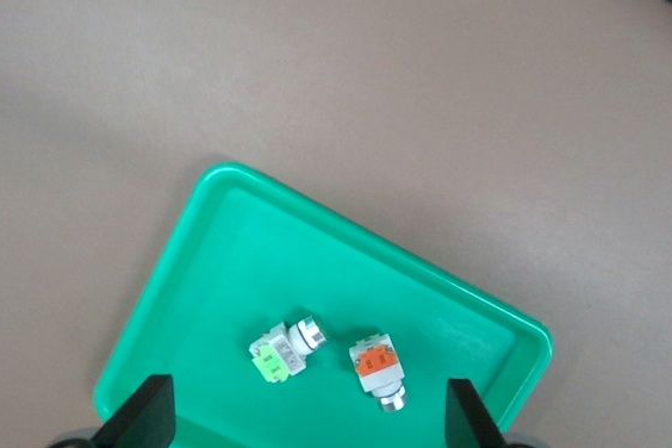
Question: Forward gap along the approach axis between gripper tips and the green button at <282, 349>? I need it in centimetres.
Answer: The green button at <282, 349> is 21.3 cm ahead.

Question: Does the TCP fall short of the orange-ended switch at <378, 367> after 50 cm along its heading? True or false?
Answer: False.

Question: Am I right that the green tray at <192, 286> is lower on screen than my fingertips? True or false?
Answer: False.

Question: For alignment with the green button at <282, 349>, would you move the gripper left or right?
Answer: Left for the green button at <282, 349>.

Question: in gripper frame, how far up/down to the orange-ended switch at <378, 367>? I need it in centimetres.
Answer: The gripper should go 7.2 cm down.

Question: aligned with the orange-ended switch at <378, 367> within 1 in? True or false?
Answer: False.

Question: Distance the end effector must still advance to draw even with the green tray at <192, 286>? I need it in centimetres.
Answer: The green tray at <192, 286> is 23.6 cm ahead.

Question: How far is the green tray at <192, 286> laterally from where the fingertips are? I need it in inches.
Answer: About 4.6 in to the left, I think.

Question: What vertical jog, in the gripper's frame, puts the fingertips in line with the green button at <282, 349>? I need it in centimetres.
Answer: The gripper should go 5.4 cm down.

